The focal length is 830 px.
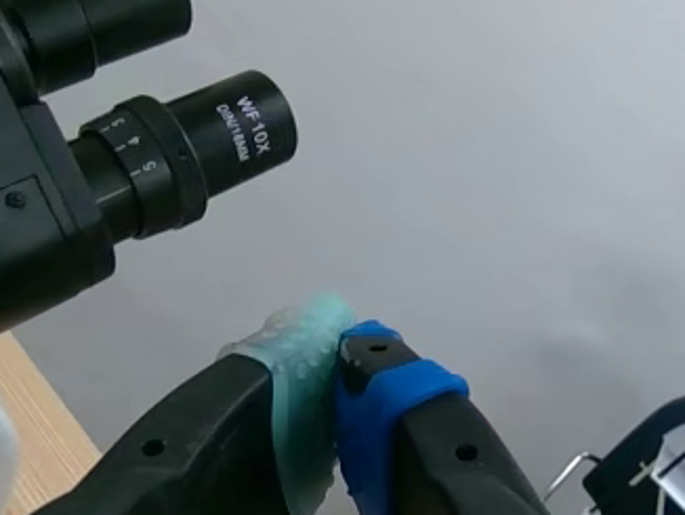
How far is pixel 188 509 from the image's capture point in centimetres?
8.7

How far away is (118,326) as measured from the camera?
128.5 centimetres

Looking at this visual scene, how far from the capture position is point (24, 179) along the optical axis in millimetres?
194

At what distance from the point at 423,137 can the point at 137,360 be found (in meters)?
0.57

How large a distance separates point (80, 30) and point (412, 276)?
1.01 m

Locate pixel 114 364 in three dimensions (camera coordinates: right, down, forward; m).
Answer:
(-0.358, 0.171, 1.321)

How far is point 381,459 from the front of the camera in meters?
0.10

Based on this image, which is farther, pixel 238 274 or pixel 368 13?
pixel 238 274

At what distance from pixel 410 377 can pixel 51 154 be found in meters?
0.12

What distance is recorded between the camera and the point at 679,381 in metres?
1.32

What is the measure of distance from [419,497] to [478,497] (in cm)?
1.1

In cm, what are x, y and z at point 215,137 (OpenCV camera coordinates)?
(-3.3, -3.2, 22.8)

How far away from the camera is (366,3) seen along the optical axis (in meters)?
1.04

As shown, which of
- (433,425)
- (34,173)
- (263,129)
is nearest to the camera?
(433,425)

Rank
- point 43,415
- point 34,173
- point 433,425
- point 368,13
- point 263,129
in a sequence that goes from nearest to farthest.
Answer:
point 433,425, point 34,173, point 263,129, point 43,415, point 368,13

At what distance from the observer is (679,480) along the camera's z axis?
96.7 cm

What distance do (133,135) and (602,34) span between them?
3.110 ft

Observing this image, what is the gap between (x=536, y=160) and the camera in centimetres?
113.4

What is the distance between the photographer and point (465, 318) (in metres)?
1.27

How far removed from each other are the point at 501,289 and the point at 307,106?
1.309 ft

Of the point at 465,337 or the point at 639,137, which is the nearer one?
the point at 639,137

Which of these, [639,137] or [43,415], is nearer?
[43,415]

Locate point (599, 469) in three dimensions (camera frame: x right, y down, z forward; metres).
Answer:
(0.370, 0.304, 1.135)
